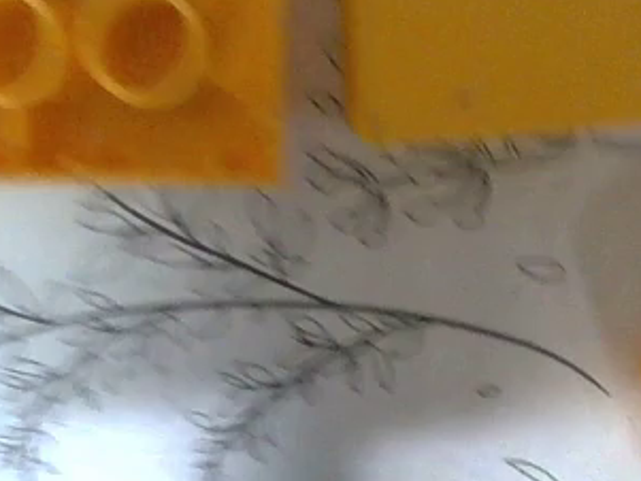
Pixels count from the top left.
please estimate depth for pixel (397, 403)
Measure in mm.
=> 125 millimeters
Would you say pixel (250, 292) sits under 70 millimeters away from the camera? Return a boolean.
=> False
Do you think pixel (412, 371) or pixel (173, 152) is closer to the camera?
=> Pixel (173, 152)
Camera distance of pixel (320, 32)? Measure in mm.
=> 116 millimeters
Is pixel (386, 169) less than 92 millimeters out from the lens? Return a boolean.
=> False
